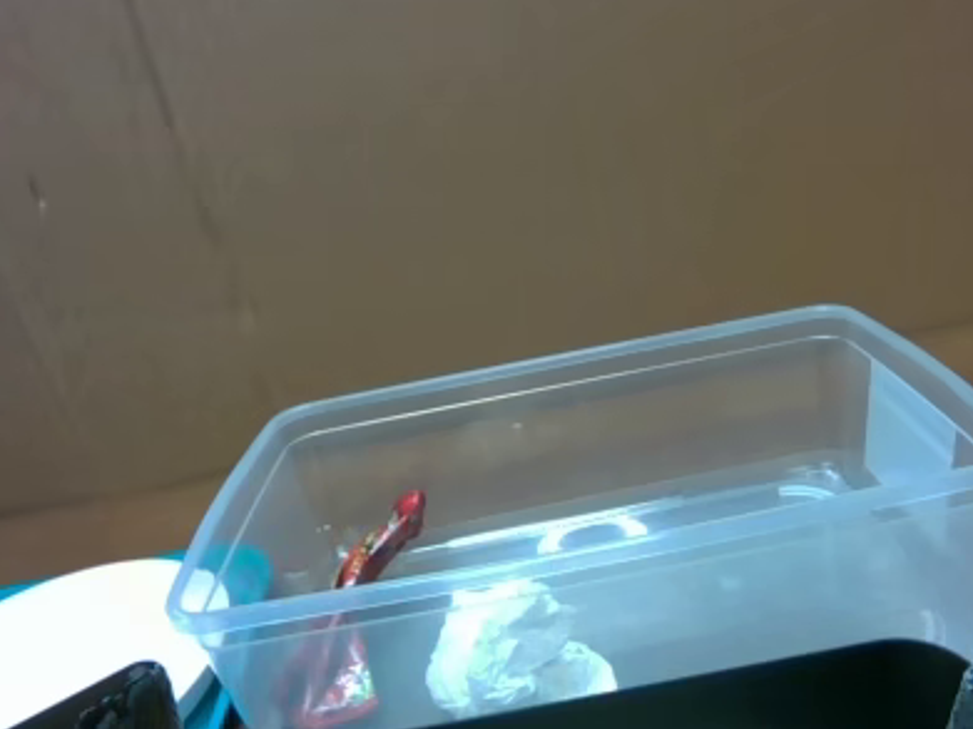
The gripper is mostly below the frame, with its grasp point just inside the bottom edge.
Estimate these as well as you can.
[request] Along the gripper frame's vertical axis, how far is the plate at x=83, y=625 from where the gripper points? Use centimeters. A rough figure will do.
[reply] Move 22cm down.
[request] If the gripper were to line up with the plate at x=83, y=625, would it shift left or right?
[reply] The answer is left.
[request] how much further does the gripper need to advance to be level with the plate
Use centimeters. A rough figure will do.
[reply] About 28cm.
